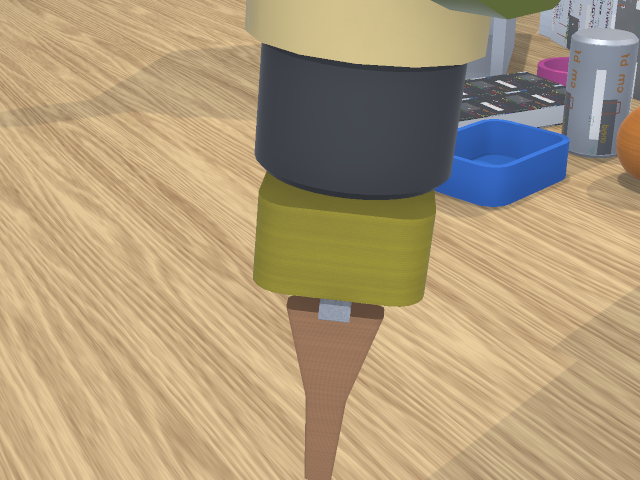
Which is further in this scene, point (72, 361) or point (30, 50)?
point (30, 50)

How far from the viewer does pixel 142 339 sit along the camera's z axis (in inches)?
26.34

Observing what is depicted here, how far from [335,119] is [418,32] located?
0.128 feet

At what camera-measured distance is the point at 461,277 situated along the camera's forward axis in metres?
0.757

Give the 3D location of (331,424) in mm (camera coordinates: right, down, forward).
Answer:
(4, 67, 354)

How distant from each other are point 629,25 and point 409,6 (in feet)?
3.230

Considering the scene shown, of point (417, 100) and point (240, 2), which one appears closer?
point (417, 100)

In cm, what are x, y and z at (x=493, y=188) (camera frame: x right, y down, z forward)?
(15.6, -4.6, 88.2)

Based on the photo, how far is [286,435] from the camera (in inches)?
22.34

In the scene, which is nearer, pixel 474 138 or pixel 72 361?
pixel 72 361

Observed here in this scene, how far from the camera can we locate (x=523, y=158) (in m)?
0.896

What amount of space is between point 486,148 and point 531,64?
41.1cm

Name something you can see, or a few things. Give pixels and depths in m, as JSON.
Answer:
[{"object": "tray", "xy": [501, 150], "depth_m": 1.012}]

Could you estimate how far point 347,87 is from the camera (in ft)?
1.026

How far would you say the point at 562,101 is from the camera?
111.8 cm

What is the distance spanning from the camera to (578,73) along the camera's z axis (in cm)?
98.6

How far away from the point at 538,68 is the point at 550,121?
185 millimetres

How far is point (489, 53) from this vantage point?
4.492 ft
